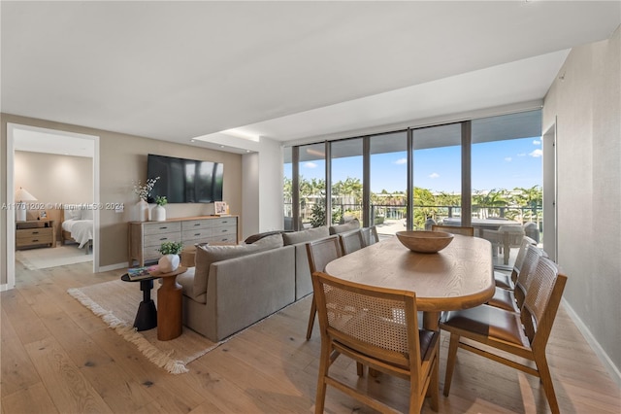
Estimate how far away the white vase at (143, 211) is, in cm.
462.9
